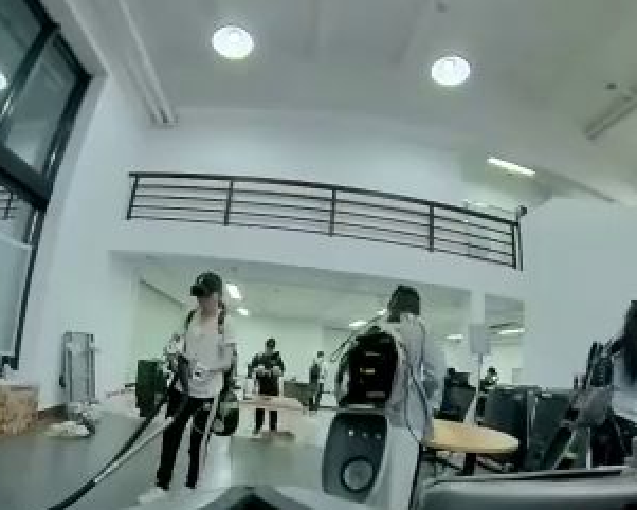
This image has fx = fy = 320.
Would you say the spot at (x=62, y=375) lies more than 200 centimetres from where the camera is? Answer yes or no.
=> yes
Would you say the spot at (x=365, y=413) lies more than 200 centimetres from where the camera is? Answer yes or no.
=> no
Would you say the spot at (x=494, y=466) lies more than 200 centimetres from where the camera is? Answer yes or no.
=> yes
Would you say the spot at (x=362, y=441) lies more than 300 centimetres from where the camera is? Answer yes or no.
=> no
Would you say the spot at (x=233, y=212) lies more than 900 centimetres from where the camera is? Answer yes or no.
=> no
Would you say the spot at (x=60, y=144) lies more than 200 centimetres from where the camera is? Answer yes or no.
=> yes
